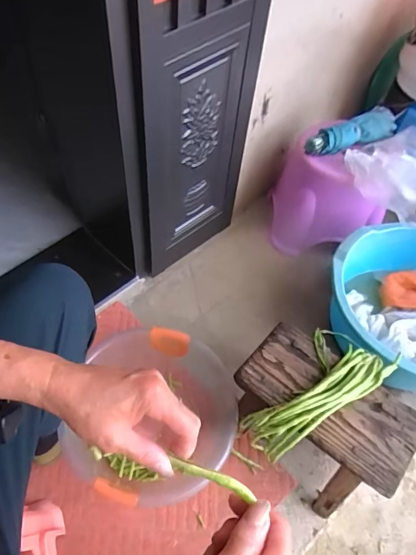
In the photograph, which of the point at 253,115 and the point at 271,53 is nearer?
the point at 271,53

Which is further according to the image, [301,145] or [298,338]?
[301,145]

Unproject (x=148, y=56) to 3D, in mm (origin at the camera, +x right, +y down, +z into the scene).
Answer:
(-75, -262, 504)

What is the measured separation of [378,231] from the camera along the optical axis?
0.802m

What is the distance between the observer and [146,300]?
893 mm

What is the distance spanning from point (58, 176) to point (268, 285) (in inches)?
20.61

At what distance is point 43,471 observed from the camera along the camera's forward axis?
2.217 ft

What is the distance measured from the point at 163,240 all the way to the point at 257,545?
64.6cm

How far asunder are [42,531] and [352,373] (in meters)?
0.549

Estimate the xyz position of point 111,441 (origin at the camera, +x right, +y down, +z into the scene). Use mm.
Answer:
(-73, 124, 278)

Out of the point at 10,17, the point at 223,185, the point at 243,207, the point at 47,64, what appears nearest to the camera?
the point at 10,17

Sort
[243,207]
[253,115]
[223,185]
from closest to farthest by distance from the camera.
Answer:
[253,115]
[223,185]
[243,207]

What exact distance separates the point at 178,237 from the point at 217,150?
194mm

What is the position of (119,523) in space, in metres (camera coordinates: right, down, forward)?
(-0.157, 0.442, 0.646)

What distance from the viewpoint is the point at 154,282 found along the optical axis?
89.5 centimetres

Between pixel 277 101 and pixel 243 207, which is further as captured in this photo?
pixel 243 207

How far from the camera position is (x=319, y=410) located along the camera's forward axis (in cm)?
58.9

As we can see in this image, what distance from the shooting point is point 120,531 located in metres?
0.642

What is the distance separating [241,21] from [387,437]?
0.609 meters

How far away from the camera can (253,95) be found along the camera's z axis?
28.40 inches

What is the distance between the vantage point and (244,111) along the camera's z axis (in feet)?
2.405

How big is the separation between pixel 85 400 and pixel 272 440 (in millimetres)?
411

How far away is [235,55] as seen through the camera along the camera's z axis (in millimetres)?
608
